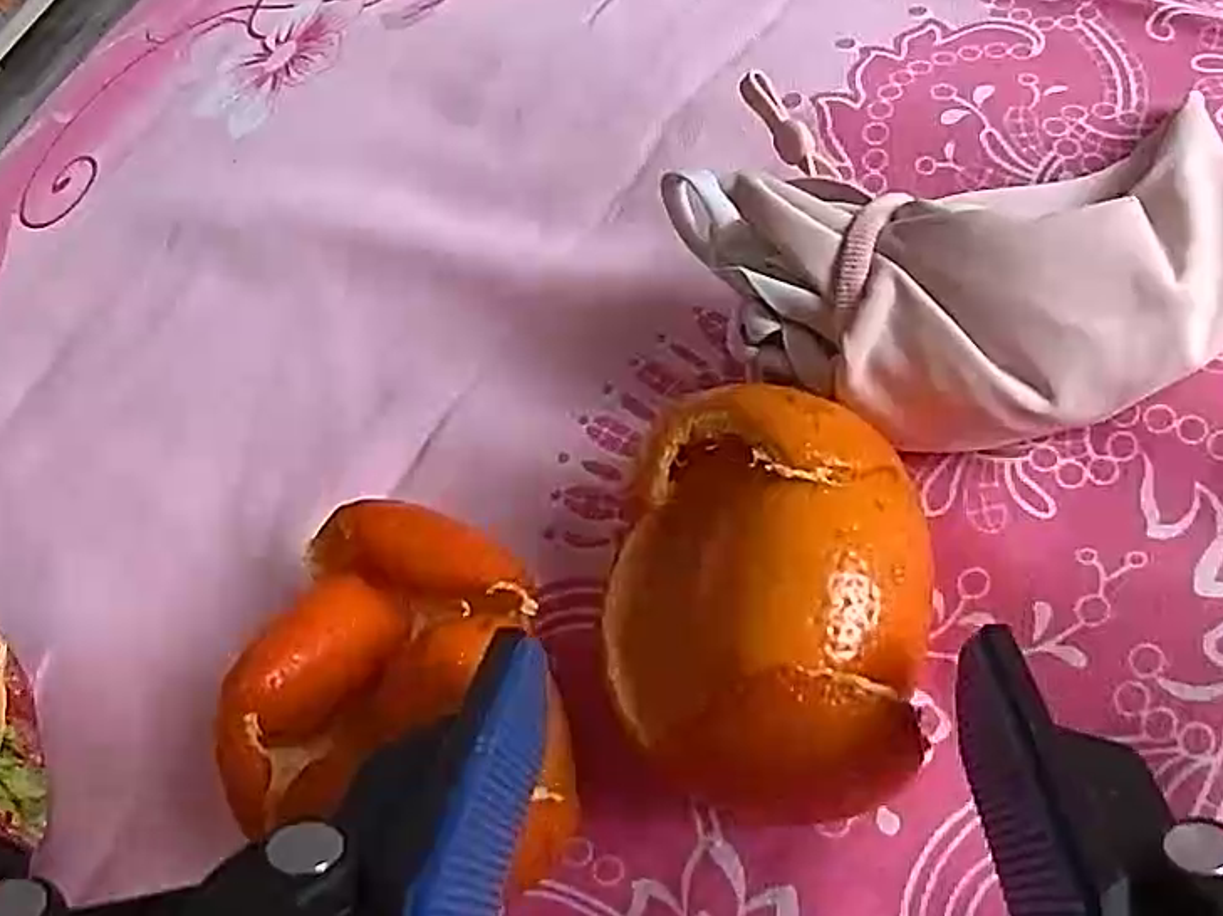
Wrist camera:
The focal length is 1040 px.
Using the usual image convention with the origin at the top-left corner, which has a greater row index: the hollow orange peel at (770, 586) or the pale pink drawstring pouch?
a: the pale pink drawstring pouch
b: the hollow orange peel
b: the hollow orange peel
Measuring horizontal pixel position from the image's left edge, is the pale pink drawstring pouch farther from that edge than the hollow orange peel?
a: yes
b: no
a: yes
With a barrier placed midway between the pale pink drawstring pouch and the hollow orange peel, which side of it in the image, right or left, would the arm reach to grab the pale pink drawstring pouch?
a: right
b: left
a: right
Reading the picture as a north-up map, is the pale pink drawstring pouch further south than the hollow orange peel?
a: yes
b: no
b: no
